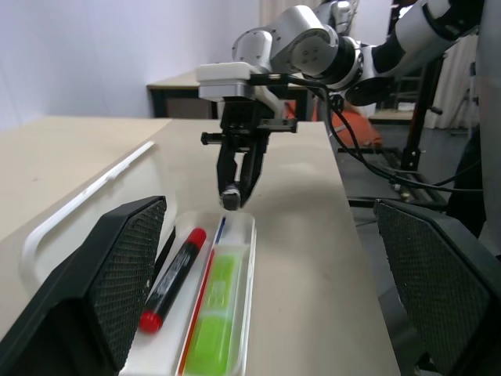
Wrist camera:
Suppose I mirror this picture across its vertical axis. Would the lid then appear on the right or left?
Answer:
right
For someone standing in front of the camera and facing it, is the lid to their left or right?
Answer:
right
